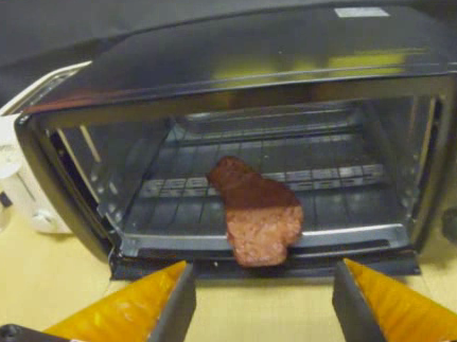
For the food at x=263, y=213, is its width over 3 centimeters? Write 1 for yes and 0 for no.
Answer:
1
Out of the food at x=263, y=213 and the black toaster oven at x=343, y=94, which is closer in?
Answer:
The black toaster oven
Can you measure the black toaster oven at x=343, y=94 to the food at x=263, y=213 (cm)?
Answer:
12.7 centimeters
